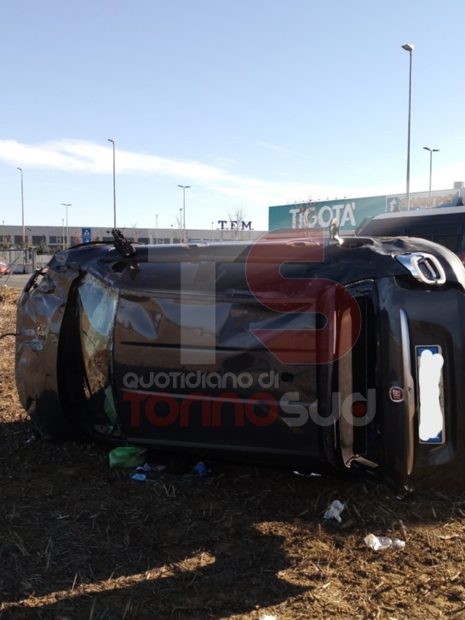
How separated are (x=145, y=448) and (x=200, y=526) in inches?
35.8

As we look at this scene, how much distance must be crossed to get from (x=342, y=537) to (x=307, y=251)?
165 cm

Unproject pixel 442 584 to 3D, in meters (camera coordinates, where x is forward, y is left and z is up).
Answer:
(2.92, -1.01, -1.32)

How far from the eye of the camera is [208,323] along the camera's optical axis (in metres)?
3.71

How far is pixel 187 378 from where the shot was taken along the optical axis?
12.4 ft

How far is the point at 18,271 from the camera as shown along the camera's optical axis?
43.2 m

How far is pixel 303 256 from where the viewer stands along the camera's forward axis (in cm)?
369

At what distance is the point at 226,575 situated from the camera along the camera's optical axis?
3028 mm

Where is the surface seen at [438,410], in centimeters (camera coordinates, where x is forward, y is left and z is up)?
(323, -109, -53)

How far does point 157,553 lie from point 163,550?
0.13ft

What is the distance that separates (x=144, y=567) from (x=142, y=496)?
0.78 meters

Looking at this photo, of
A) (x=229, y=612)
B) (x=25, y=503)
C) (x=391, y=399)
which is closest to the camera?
(x=229, y=612)

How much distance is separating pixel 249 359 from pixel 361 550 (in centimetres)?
120

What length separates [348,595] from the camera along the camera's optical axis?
9.32 feet

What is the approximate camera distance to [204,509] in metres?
3.69

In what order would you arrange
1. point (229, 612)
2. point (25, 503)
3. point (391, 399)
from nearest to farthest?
point (229, 612), point (391, 399), point (25, 503)

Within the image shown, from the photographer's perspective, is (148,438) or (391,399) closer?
(391,399)

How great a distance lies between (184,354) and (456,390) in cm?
158

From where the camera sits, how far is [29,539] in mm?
3380

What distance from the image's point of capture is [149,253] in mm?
4210

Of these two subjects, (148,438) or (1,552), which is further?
(148,438)

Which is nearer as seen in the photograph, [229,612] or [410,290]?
[229,612]

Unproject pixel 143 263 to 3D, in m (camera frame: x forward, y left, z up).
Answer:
(4.14, 0.59, 0.31)
